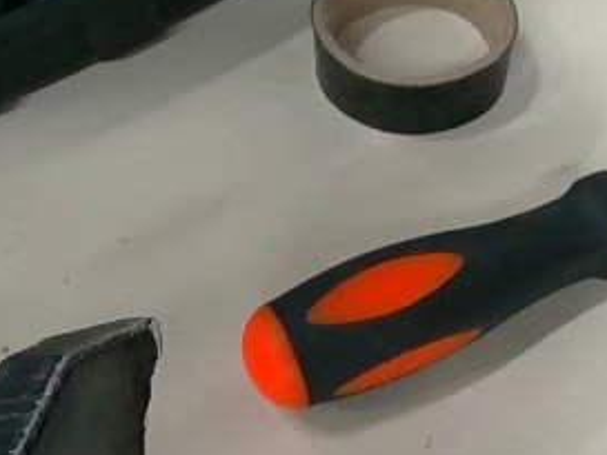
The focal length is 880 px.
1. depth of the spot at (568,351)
The spot at (568,351) sits about 18.1 cm away.
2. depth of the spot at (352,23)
The spot at (352,23) sits about 24.1 cm away.
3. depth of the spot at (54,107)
The spot at (54,107) sits about 22.7 cm away.
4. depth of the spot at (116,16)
The spot at (116,16) sits about 23.3 cm away.
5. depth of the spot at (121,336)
The spot at (121,336) sits about 9.1 cm away.
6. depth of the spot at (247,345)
The spot at (247,345) sits about 18.0 cm away.
